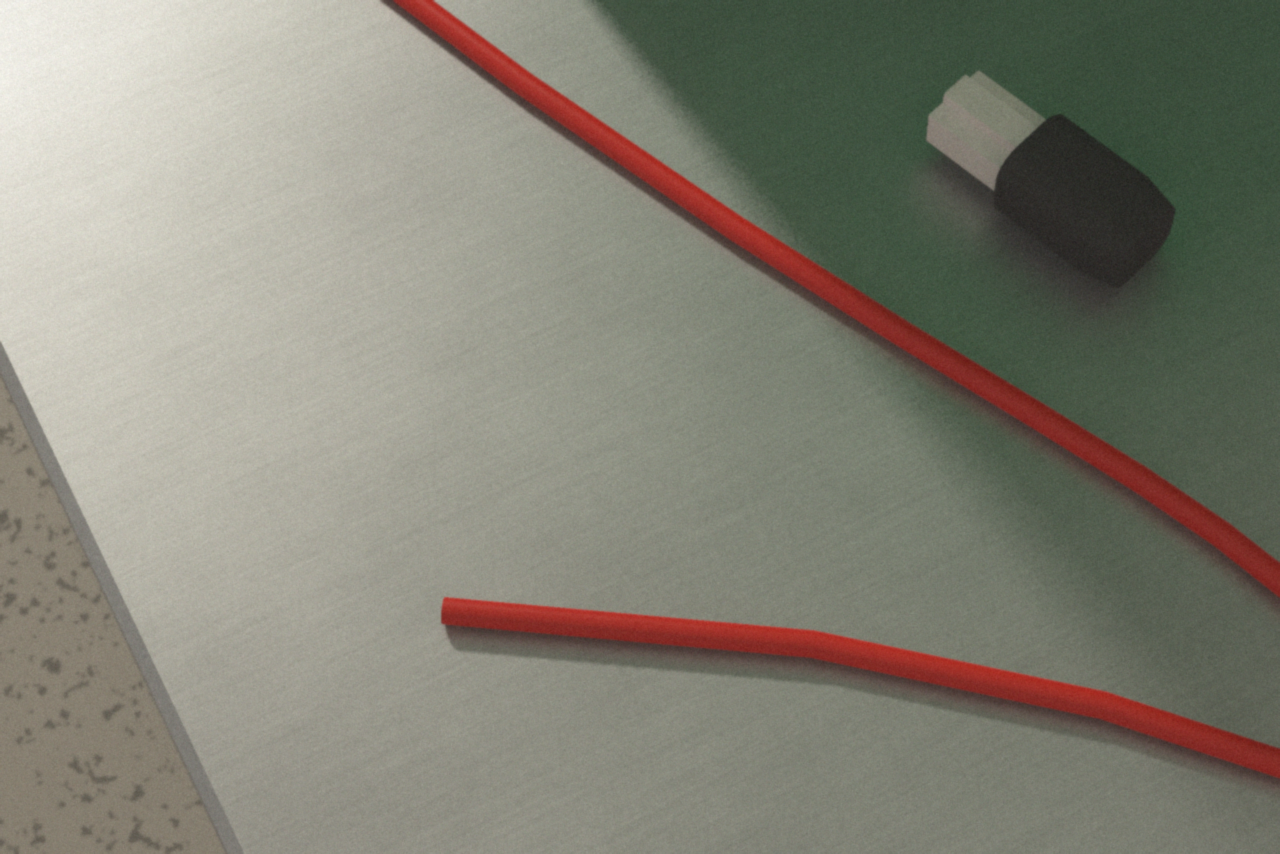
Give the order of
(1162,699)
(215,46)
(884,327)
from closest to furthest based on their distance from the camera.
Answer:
(1162,699), (884,327), (215,46)

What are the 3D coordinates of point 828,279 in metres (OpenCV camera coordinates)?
(0.028, -0.022, 0.435)

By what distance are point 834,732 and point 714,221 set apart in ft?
0.279

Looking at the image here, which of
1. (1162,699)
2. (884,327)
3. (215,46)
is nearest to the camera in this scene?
(1162,699)

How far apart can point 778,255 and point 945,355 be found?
0.100 ft

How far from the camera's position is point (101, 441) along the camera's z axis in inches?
16.90

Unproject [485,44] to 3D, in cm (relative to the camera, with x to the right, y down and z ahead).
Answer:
(-2.5, -6.1, 45.8)

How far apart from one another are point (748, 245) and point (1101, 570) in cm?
7.4

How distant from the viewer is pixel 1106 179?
429mm

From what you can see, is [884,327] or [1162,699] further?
[884,327]

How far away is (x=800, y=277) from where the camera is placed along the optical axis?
1.431ft

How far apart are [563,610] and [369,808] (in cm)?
3.9

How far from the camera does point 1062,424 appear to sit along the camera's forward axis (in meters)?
0.421

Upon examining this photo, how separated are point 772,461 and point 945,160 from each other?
6.0 centimetres

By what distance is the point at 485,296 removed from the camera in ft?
1.442

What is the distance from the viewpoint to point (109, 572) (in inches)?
16.49

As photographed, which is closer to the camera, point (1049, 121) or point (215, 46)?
point (1049, 121)

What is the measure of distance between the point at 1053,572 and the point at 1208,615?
23 mm

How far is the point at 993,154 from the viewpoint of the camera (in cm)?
43.7

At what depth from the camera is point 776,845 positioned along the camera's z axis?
39.5cm

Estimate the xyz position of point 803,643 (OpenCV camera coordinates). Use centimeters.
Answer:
(2.3, 3.0, 40.6)

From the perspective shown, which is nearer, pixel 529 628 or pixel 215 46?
pixel 529 628

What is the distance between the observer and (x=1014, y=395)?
424mm
